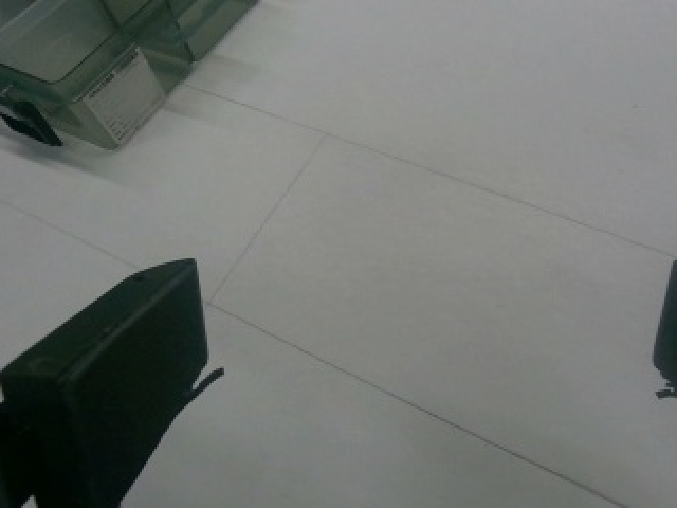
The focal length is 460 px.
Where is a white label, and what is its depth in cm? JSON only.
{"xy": [125, 98], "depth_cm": 20.1}
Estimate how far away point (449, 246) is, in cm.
18.2
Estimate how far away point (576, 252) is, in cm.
17.8
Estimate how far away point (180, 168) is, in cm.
20.6
